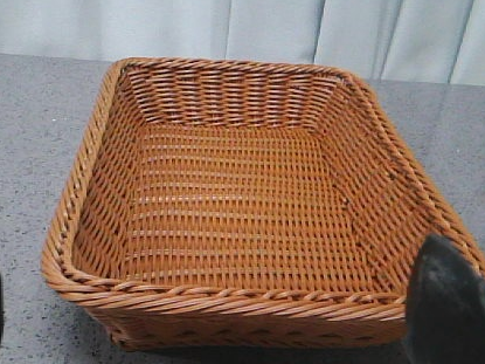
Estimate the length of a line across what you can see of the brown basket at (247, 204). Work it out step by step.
Physical span: about 24.0 cm
Edges: (60, 203), (445, 203)
Span in the image = 445 - 60 = 385 px
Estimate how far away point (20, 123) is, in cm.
56.1
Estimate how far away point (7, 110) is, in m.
0.584
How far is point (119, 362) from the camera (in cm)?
32.0
